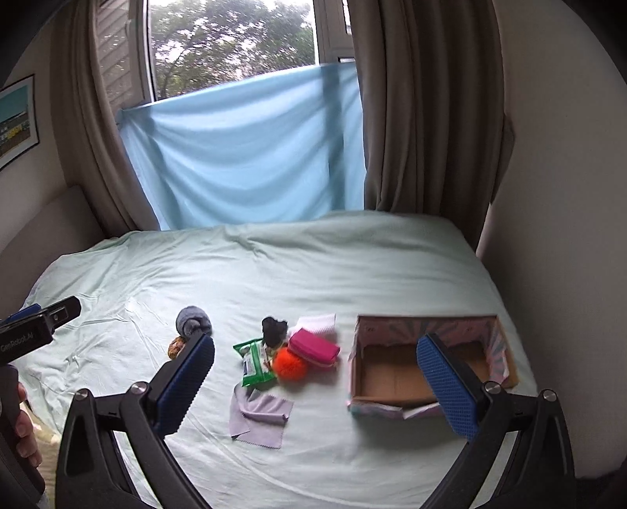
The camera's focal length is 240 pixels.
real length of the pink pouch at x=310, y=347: 10.0 cm.
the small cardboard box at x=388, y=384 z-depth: 41.1 cm.
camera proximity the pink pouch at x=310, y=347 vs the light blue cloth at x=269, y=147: The pink pouch.
